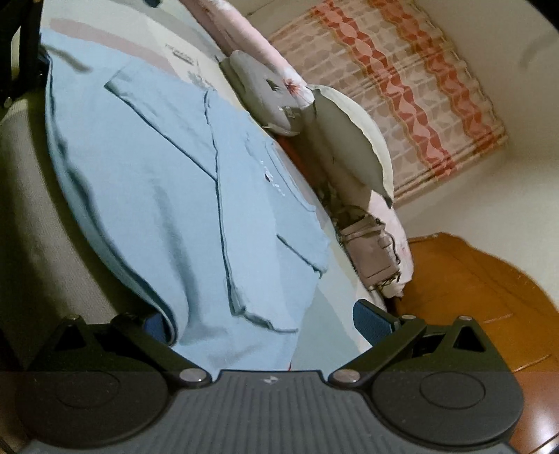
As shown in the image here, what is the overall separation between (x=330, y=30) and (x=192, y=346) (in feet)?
9.810

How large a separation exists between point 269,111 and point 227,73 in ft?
0.587

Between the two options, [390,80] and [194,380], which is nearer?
[194,380]

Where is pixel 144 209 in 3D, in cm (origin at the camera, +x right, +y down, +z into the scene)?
(-7.9, -2.0, 15.0)

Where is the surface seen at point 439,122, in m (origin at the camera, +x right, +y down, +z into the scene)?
(1.693, -1.185, 2.019)

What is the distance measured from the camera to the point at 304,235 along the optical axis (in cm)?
43.0

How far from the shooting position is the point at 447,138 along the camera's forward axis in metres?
2.033

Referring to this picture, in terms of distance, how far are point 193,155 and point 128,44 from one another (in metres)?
0.215

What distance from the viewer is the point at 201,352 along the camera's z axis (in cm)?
13.6

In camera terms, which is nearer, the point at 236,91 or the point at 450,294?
the point at 236,91

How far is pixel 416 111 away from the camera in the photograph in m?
2.061

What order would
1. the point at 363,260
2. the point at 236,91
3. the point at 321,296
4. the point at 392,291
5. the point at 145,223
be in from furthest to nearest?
the point at 392,291
the point at 363,260
the point at 236,91
the point at 321,296
the point at 145,223

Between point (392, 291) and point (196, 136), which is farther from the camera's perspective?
point (392, 291)

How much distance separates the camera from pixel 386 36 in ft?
6.158

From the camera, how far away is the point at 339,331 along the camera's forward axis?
1.166 ft

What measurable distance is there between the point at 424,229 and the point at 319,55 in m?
2.000

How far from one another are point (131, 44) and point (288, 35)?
8.807ft

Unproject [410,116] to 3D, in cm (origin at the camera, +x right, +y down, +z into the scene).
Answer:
(137.0, -122.2, 208.9)

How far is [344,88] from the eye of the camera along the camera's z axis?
217.0cm

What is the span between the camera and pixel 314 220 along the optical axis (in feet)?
1.886

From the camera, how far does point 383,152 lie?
2.380 feet

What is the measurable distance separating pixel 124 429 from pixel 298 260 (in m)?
0.320

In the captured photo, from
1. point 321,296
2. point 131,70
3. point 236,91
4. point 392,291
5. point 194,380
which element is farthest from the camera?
point 392,291
